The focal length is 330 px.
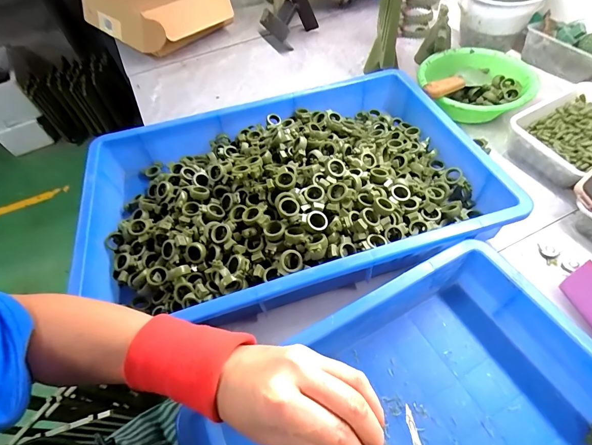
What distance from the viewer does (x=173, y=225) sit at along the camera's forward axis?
464 millimetres

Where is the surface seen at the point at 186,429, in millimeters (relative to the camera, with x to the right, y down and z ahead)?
(-97, 185, 292)

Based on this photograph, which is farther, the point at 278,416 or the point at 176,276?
the point at 176,276

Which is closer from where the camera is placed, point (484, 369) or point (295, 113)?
point (484, 369)

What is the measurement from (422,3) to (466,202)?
36.2cm

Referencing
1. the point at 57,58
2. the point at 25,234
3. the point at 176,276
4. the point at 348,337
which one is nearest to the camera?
the point at 348,337

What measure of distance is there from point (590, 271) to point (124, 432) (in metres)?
0.661

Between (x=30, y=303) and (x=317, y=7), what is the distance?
3.231 ft

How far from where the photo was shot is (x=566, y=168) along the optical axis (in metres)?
0.490

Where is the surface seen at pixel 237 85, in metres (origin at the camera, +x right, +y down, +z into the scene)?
(-0.136, -0.319, 0.770)

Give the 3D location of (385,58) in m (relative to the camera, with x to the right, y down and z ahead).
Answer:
(0.176, -0.322, 0.642)

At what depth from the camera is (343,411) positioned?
0.210 m

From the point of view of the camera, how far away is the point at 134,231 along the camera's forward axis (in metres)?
0.473

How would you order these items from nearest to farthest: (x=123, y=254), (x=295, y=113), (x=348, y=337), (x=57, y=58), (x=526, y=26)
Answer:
(x=348, y=337)
(x=123, y=254)
(x=295, y=113)
(x=526, y=26)
(x=57, y=58)

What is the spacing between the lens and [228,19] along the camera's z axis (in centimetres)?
90.4

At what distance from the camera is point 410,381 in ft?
1.185

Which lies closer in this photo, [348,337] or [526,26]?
[348,337]

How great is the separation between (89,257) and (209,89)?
1.597ft

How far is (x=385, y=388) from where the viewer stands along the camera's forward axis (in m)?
0.359

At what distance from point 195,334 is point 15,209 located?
2.010 meters

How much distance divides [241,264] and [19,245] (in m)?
1.831

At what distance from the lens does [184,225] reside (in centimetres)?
45.1

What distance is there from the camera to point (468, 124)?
602 mm
